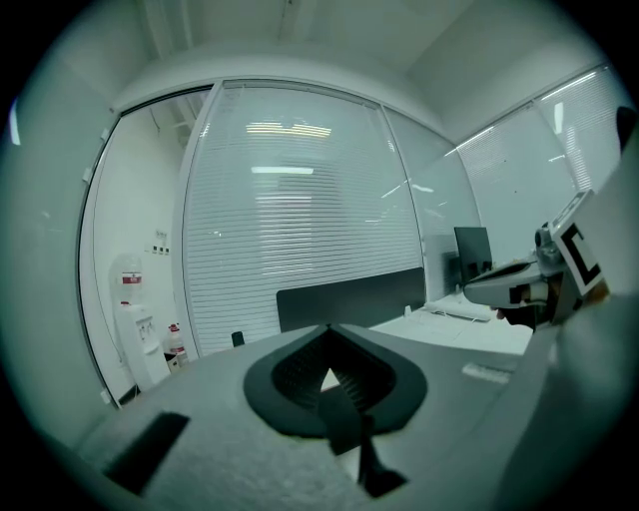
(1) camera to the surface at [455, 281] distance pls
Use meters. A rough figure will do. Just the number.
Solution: 0.94
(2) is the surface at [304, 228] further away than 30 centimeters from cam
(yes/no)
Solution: yes
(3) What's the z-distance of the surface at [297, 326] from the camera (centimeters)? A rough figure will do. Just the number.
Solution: 55
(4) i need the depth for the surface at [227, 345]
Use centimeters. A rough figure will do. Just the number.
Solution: 50
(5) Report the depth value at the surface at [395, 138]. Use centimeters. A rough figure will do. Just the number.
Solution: 90
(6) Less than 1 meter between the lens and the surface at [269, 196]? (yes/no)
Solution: yes
